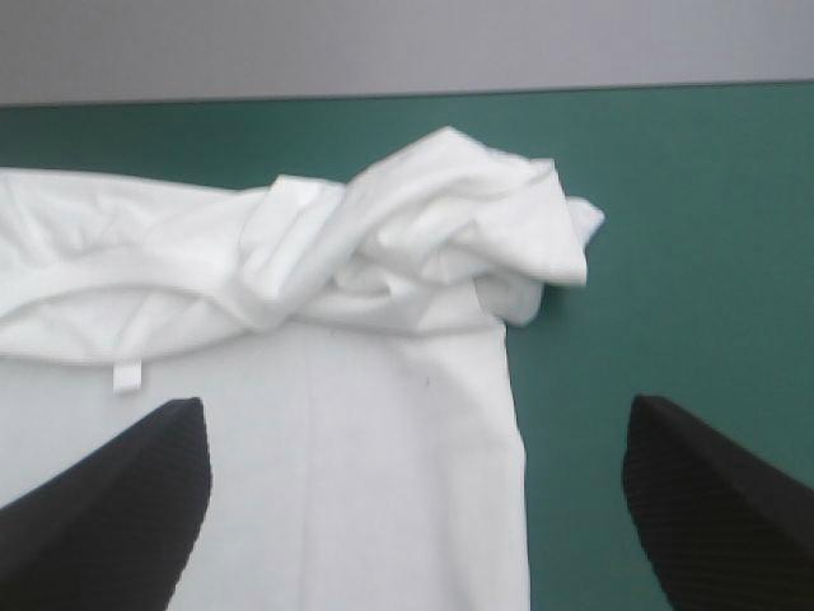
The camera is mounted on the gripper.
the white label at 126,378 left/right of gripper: Left.
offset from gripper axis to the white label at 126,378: Left 16.1 centimeters; down 10.9 centimeters.
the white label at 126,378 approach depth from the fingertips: 21.4 centimeters.
